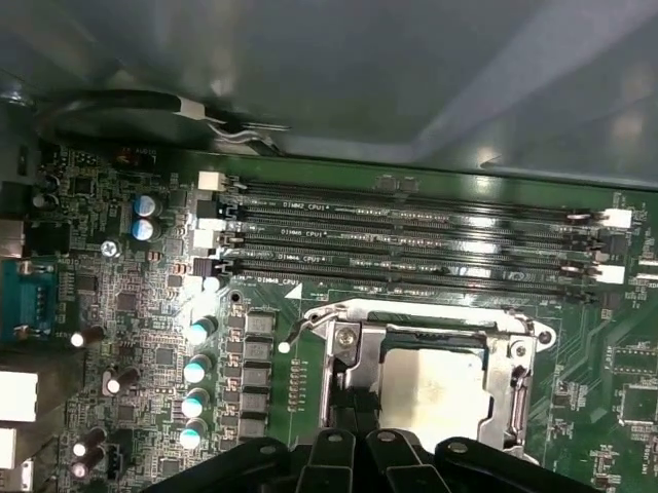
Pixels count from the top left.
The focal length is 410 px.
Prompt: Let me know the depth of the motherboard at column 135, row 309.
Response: 16.1 cm

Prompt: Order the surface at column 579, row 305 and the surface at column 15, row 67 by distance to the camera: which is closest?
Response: the surface at column 15, row 67

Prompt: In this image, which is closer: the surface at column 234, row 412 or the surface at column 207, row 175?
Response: the surface at column 207, row 175

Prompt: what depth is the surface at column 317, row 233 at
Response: 16.1 cm

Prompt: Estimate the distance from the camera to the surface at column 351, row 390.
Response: 15.5 cm

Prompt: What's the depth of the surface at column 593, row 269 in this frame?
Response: 15.1 cm

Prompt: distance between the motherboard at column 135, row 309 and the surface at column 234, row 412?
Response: 5.8 cm

